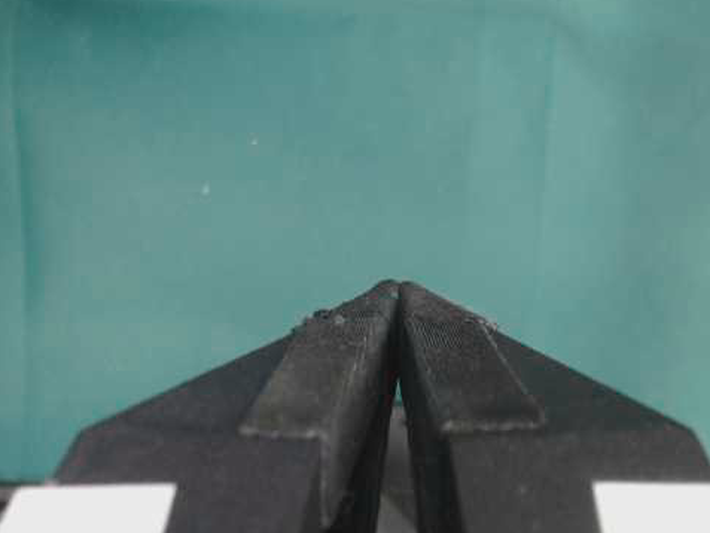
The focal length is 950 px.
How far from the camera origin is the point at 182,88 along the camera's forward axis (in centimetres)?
43.8

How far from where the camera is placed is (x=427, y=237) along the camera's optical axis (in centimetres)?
45.2

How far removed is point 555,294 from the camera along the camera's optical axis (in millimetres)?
458

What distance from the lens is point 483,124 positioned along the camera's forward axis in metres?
0.443

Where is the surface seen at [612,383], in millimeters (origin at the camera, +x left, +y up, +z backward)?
(-128, -58, -468)

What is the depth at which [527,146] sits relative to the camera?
0.445 metres

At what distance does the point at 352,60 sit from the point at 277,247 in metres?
0.094

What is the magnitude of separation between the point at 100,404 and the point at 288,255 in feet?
0.387

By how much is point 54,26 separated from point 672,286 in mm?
315

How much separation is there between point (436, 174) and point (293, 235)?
2.90 inches

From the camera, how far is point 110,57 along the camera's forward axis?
435 millimetres

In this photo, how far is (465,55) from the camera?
1.432ft

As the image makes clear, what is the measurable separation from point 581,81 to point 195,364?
0.228 m

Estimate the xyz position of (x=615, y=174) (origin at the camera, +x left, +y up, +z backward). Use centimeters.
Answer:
(-12.4, 4.4, -44.8)

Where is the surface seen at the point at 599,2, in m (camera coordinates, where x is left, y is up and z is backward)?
(-0.112, 0.122, -0.433)

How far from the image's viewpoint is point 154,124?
441 millimetres

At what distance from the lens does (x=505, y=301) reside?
18.06 inches

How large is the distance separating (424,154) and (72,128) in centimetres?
16.3
